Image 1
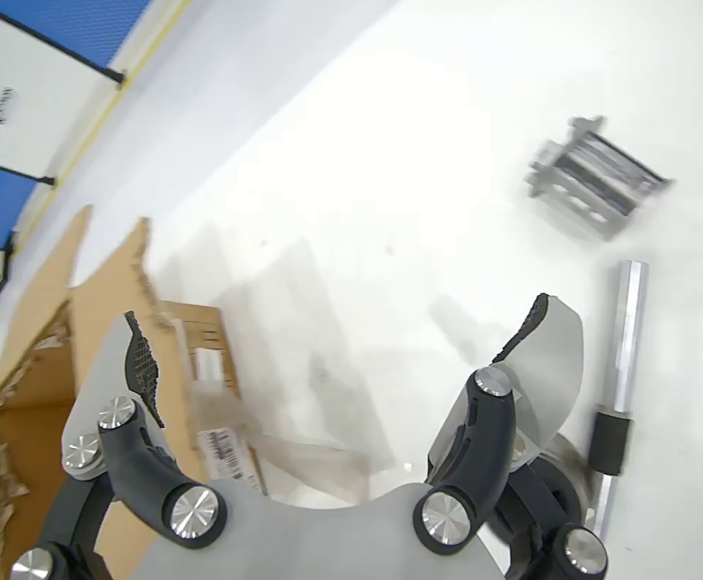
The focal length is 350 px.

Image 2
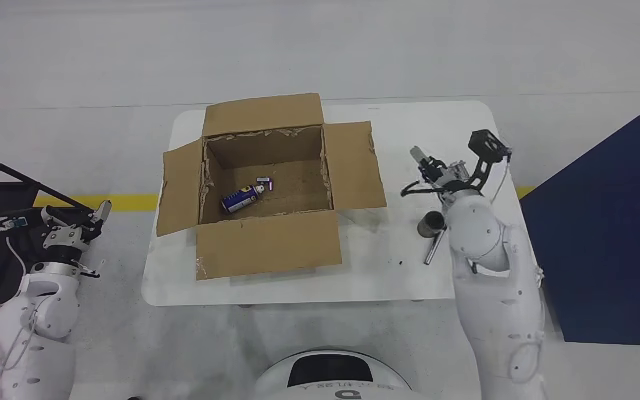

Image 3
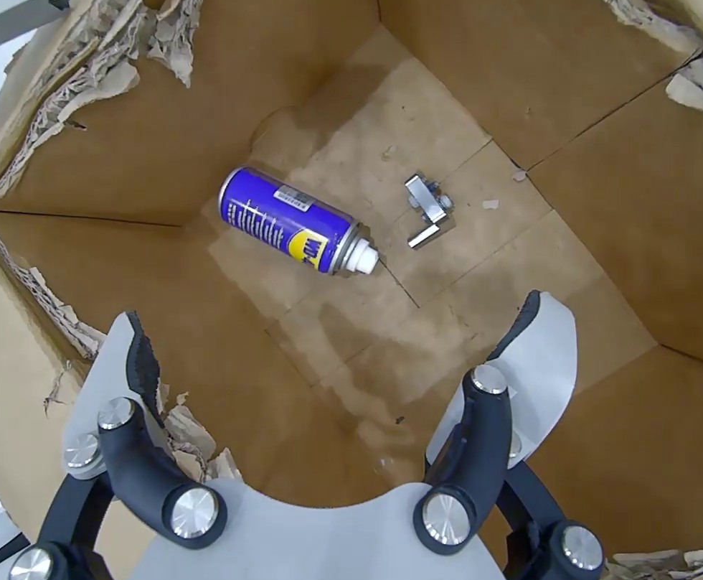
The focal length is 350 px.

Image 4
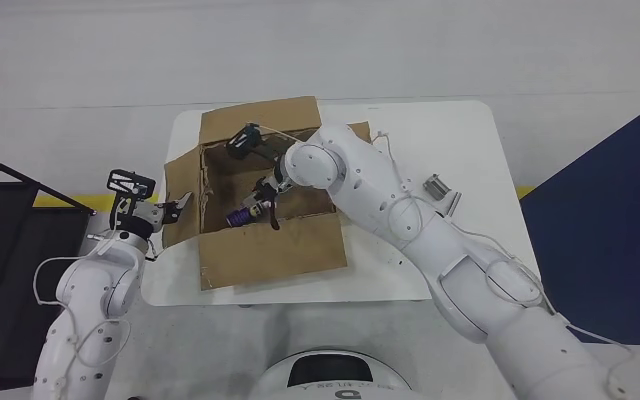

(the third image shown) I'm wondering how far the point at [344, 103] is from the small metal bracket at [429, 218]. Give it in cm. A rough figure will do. 11 cm.
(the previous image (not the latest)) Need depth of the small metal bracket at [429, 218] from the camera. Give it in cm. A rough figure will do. 24 cm.
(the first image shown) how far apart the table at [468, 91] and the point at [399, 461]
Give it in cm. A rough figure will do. 31 cm.
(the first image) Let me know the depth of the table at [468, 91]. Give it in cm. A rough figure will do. 28 cm.
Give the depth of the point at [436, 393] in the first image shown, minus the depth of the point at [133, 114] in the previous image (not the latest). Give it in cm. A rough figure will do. 10 cm.
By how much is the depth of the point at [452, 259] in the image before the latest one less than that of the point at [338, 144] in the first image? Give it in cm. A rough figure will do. 10 cm.
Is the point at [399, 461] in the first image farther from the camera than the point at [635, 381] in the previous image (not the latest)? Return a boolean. True
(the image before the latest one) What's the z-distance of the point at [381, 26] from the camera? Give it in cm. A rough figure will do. 24 cm.
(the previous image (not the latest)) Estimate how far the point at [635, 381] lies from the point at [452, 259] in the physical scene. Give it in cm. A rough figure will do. 14 cm.
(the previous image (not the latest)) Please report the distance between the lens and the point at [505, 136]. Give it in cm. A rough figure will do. 22 cm.
